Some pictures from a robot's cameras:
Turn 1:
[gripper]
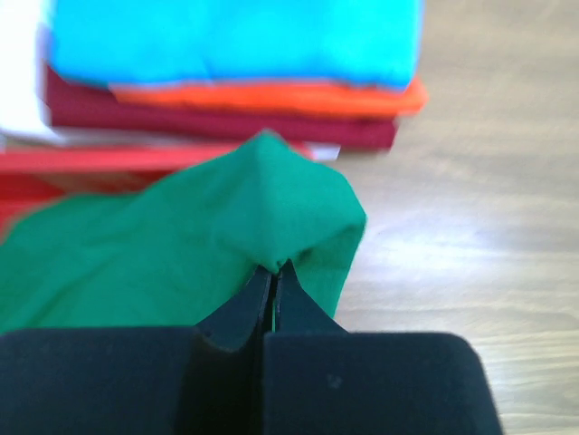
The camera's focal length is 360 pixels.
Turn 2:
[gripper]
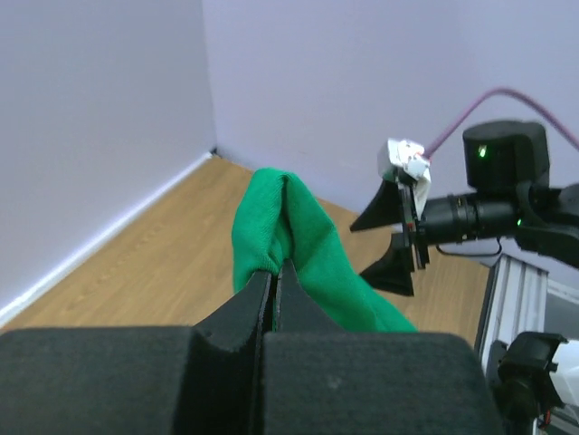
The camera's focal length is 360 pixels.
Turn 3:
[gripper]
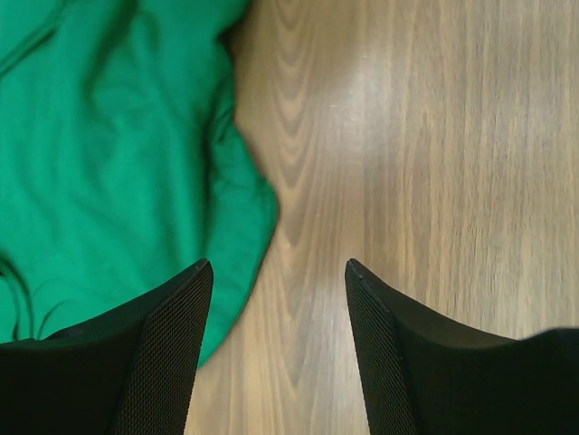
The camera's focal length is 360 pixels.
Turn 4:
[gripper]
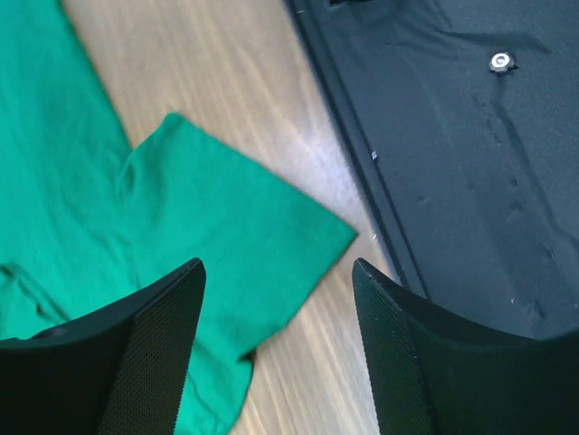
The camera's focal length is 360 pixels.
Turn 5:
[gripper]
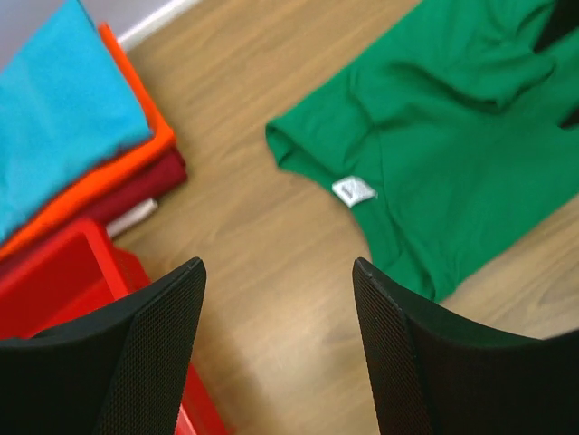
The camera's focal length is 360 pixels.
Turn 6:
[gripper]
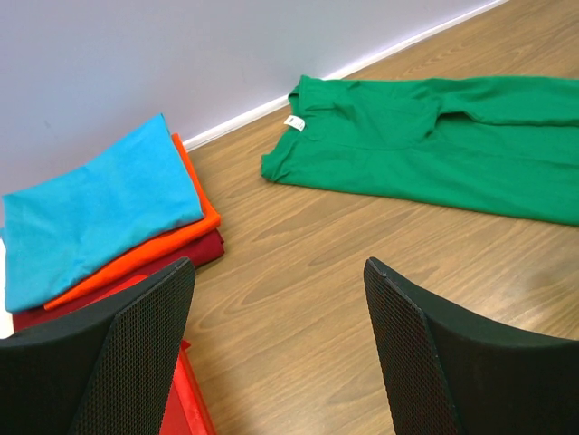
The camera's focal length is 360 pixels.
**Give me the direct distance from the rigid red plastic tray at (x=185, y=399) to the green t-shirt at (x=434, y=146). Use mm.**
435 millimeters

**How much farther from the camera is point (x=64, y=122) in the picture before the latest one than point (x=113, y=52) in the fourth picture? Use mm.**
55 millimeters

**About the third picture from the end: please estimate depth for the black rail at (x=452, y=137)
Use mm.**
183 millimeters

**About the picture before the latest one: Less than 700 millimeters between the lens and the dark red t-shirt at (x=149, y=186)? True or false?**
True

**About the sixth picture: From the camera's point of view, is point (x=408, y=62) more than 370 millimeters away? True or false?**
True

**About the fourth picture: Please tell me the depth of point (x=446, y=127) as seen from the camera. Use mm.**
184 millimeters

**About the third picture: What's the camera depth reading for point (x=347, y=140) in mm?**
197 millimeters

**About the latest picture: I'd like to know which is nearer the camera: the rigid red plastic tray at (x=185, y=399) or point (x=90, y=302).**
The rigid red plastic tray at (x=185, y=399)

